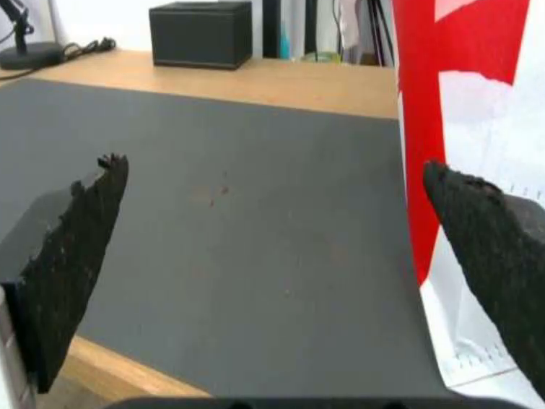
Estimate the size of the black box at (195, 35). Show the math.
Physical size ≈ 22.6 cm
Endpoints: (152, 36), (252, 35)
Apparent size = √((252 - 152)² + (36 - 35)²) = 100 px
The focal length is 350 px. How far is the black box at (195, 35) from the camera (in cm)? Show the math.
Depth = focal length × physical size / apparent size = 350 × 22.6 / 100 = 79.1 cm
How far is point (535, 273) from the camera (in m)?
0.08
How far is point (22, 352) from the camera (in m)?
0.08
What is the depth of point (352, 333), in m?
0.25
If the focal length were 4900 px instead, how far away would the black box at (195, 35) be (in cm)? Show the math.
Depth = focal length × physical size / apparent size = 4900 × 22.6 / 100 = 1107.4 cm
